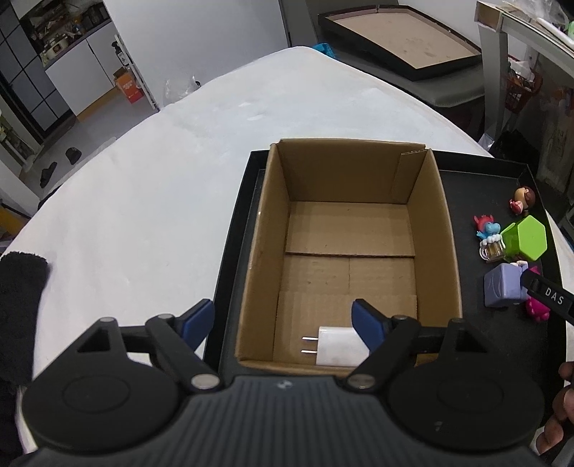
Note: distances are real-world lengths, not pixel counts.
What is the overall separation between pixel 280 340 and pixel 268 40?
5.533 feet

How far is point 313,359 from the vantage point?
23.1 centimetres

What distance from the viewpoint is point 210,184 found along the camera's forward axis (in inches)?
14.95

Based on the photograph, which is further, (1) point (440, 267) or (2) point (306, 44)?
(2) point (306, 44)

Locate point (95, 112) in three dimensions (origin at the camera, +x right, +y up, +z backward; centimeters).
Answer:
(-174.3, 117.1, -181.9)

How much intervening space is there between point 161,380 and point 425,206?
0.820 feet

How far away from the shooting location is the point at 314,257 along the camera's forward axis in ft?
0.918

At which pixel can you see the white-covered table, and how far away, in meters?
(144, 216), 0.378 meters

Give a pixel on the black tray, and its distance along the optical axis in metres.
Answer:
(233, 252), 0.293 metres

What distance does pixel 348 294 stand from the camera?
0.253m

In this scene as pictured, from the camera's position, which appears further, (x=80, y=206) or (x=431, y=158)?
(x=80, y=206)

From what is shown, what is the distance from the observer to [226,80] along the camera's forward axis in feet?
1.772

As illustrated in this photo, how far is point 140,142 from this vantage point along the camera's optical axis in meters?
0.493

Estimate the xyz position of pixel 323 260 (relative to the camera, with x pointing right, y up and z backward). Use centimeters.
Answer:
(4.2, -2.3, -27.6)

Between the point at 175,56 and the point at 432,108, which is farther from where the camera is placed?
the point at 175,56

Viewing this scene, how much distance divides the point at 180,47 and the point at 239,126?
1.150 m

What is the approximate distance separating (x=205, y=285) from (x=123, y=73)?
2.049m

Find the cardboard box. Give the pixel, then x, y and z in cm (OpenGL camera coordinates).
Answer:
(434, 230), at (13.4, 0.8, -20.8)

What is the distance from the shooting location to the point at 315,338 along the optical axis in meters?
0.237

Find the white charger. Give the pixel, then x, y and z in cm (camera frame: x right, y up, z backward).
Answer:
[339,347], at (4.9, -9.4, -21.6)

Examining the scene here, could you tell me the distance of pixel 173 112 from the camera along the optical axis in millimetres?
521
